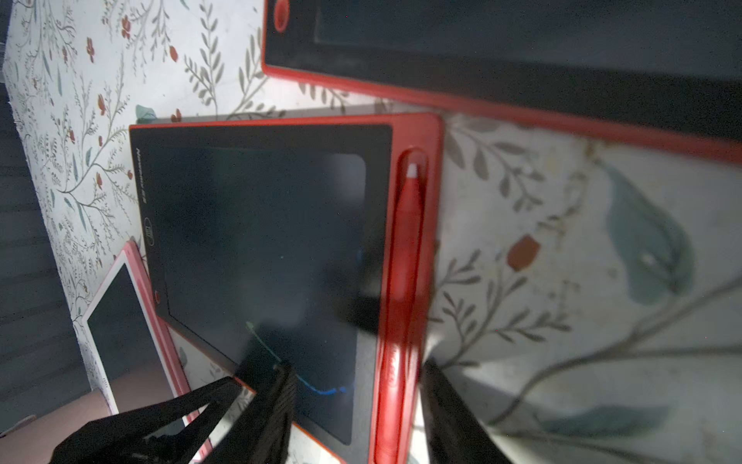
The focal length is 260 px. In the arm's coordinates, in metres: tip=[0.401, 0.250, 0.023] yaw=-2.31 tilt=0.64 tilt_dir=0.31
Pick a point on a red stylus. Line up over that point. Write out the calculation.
Red stylus: at (408, 215)
Spot straight below the gripper: (371, 364)
Gap right in the picture ≈ 0.014 m
Gap up in the picture ≈ 0.056 m
Picture right, in the arm's axes = (cos(yaw), sin(yaw)) = (cos(-2.31), sin(-2.31)) = (-0.674, -0.739)
Picture up, in the arm's axes = (-sin(yaw), cos(yaw)) = (0.739, -0.674)
Move = gap right · picture right + gap up · picture up = 0.014 · (-0.674, -0.739) + 0.056 · (0.739, -0.674) = (0.032, -0.048) m
Target = tip + move = (0.401, 0.250) + (0.032, -0.048) = (0.433, 0.202) m
Distance to move = √(0.032² + (-0.048)²) = 0.058 m
Lined up to begin with (within 0.02 m)? 0.058 ≥ 0.02, so no
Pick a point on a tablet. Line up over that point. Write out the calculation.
Tablet: at (266, 200)
Spot straight below the gripper: (371, 364)
Gap right in the picture ≈ -0.055 m
Gap up in the picture ≈ 0.057 m
Picture right, in the arm's axes = (cos(yaw), sin(yaw)) = (cos(-2.31), sin(-2.31)) = (-0.674, -0.739)
Picture up, in the arm's axes = (-sin(yaw), cos(yaw)) = (0.739, -0.674)
Move = gap right · picture right + gap up · picture up = -0.055 · (-0.674, -0.739) + 0.057 · (0.739, -0.674) = (0.079, 0.002) m
Target = tip + move = (0.401, 0.250) + (0.079, 0.002) = (0.480, 0.252) m
Distance to move = √(0.079² + 0.002²) = 0.079 m
Lined up to begin with (within 0.02 m)? 0.079 ≥ 0.02, so no
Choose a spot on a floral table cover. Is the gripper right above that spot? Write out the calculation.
Floral table cover: at (586, 316)
Spot straight below the gripper: (371, 364)
Gap right in the picture ≈ 0.061 m
Gap up in the picture ≈ 0.034 m
Picture right, in the arm's axes = (cos(yaw), sin(yaw)) = (cos(-2.31), sin(-2.31)) = (-0.674, -0.739)
Picture up, in the arm's axes = (-sin(yaw), cos(yaw)) = (0.739, -0.674)
Move = gap right · picture right + gap up · picture up = 0.061 · (-0.674, -0.739) + 0.034 · (0.739, -0.674) = (-0.016, -0.068) m
Target = tip + move = (0.401, 0.250) + (-0.016, -0.068) = (0.385, 0.182) m
Distance to move = √((-0.016)² + (-0.068)²) = 0.070 m
Lined up (within 0.02 m)? 0.070 ≥ 0.02, so no
